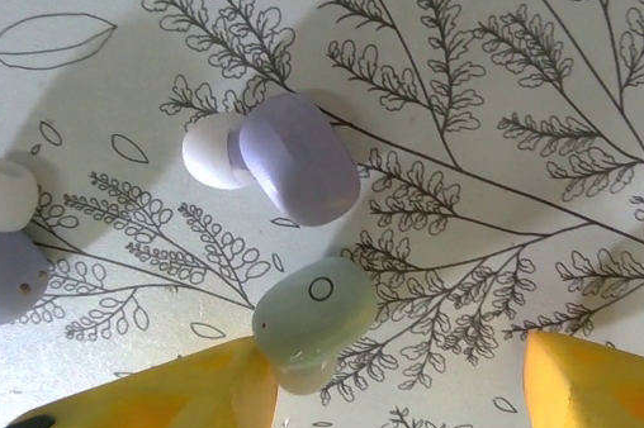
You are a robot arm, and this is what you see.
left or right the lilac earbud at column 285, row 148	Left.
